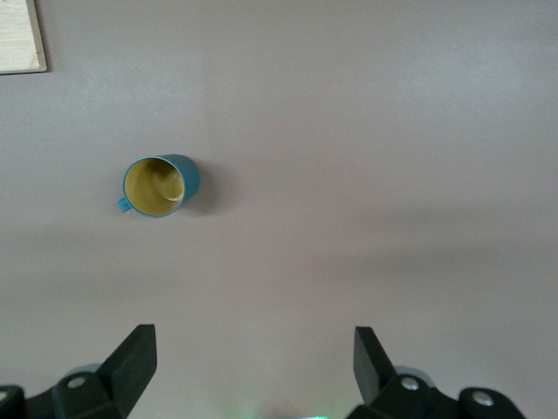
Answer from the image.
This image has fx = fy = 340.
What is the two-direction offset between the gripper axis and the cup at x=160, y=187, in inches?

6.9 to the left, 2.1 up

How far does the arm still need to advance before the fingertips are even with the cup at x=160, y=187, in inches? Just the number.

14.8

